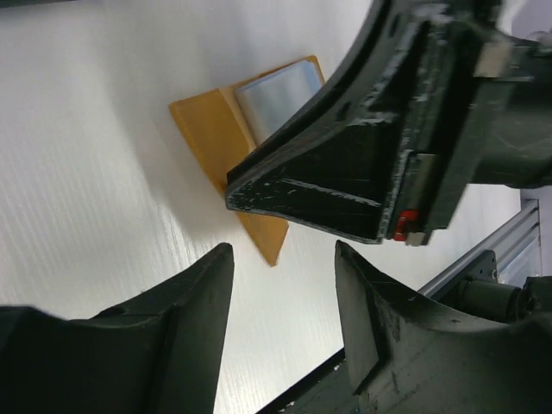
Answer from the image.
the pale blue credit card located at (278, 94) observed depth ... 25.5 cm
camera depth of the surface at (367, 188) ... 15.3 cm
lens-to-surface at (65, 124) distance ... 17.5 cm
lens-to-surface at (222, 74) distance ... 22.8 cm
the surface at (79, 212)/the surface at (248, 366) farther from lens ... the surface at (248, 366)
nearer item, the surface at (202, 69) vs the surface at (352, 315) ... the surface at (352, 315)
